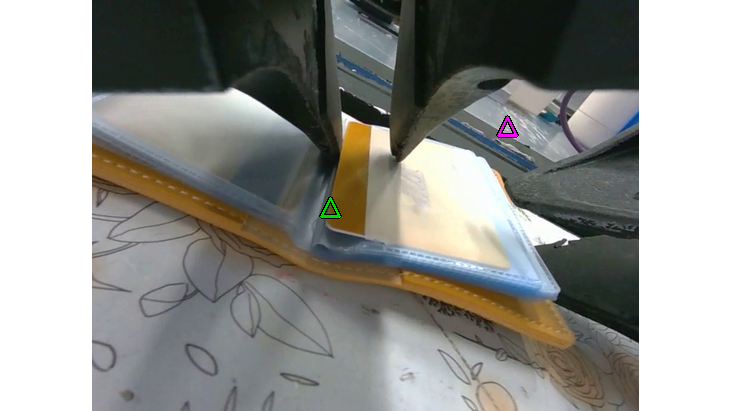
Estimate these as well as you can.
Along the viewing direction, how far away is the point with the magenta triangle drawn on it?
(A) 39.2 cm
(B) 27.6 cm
A
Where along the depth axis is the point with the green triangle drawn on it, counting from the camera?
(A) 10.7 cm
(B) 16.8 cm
A
